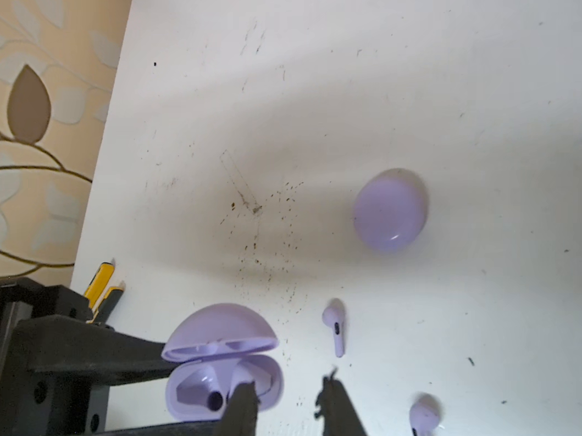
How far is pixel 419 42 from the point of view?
0.28 m

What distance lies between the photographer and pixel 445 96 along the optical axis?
261mm

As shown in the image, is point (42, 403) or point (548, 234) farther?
point (548, 234)

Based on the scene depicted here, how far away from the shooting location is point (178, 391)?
15.6cm

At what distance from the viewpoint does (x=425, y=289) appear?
248 mm

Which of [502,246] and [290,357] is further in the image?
[290,357]

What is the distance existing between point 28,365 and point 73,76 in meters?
0.59

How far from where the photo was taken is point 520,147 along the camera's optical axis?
229mm

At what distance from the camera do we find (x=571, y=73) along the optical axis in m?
0.22

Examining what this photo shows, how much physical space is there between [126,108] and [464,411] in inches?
21.20

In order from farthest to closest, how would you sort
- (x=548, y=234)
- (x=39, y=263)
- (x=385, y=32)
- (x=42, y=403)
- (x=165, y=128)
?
1. (x=39, y=263)
2. (x=165, y=128)
3. (x=385, y=32)
4. (x=548, y=234)
5. (x=42, y=403)

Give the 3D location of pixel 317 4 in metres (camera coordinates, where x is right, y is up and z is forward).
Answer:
(0.027, 0.197, 0.351)

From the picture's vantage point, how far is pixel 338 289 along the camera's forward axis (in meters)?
0.28

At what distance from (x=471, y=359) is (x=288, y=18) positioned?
0.33 m

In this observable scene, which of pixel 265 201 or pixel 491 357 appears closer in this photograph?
pixel 491 357

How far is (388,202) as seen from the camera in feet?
0.82

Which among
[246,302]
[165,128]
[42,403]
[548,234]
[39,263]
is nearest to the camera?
[42,403]

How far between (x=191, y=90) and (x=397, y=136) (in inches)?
11.09

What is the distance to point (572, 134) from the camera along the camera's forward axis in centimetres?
21.4

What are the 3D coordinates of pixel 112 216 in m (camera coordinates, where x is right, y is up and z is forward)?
(-0.243, 0.003, 0.503)

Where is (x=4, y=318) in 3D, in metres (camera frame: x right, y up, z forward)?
(-0.126, -0.041, 0.165)

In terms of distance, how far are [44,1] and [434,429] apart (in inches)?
28.74

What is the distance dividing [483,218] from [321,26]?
8.70 inches
